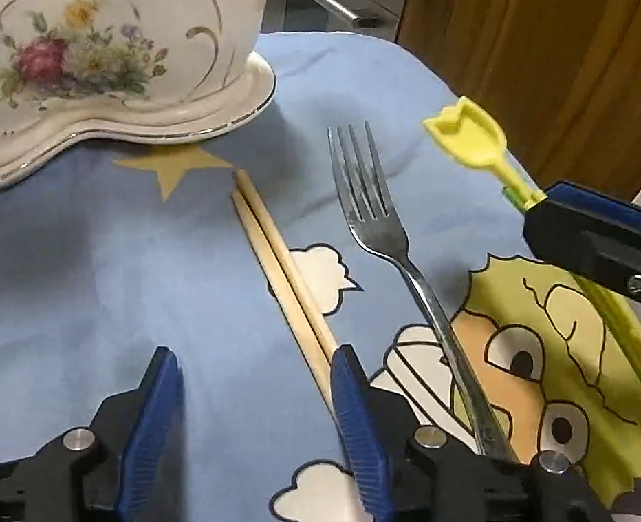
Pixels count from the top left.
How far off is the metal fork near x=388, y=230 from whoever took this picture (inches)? approximately 6.8 in
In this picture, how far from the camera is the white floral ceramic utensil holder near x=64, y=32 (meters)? approximately 0.109 m
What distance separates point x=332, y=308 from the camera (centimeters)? approximately 14.7 cm
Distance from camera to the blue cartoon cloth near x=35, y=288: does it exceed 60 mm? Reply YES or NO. YES
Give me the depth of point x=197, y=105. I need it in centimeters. approximately 15.9 cm
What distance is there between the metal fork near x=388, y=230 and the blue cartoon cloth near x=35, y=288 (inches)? approximately 5.5 in
